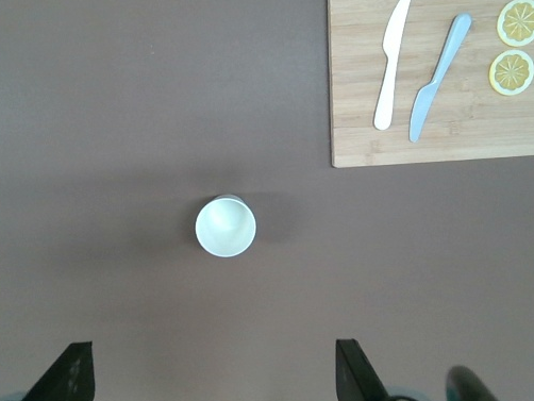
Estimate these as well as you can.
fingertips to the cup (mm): 429
